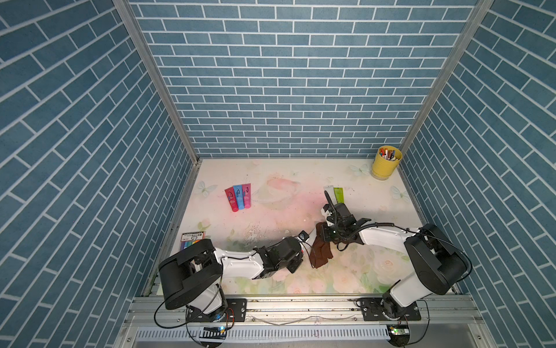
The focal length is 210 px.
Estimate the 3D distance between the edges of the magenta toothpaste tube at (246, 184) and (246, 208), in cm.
13.9
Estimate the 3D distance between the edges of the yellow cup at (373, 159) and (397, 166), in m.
0.117
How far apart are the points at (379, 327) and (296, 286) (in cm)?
30.8
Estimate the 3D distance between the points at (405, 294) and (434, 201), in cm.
54.7
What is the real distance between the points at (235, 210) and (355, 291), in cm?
60.7
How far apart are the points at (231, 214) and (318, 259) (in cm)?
44.9
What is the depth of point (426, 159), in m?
1.021
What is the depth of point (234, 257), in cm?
53.5
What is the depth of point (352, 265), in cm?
85.9
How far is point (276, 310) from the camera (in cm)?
76.8
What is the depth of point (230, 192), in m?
1.064
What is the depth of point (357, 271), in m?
0.844
